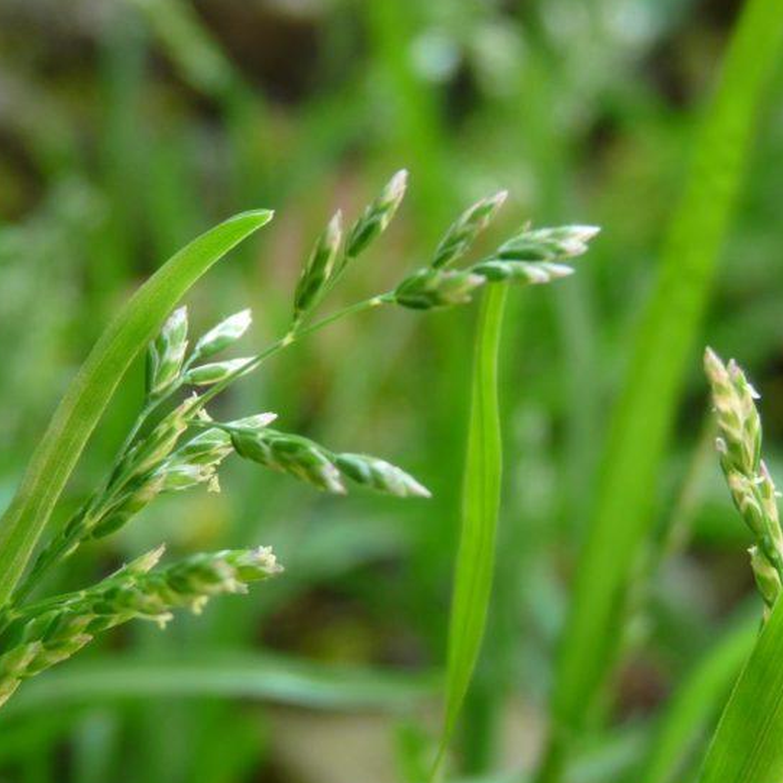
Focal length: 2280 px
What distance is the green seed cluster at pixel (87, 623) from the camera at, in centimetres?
9.3 centimetres

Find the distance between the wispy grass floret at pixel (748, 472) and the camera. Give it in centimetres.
9.7 centimetres

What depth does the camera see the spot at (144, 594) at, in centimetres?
9.1 centimetres

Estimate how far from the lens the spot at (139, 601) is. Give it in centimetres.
9.1 centimetres

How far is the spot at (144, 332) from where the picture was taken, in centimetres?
10.2 centimetres

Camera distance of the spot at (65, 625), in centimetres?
9.3 centimetres

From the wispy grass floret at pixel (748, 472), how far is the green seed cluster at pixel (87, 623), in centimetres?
2.9 centimetres

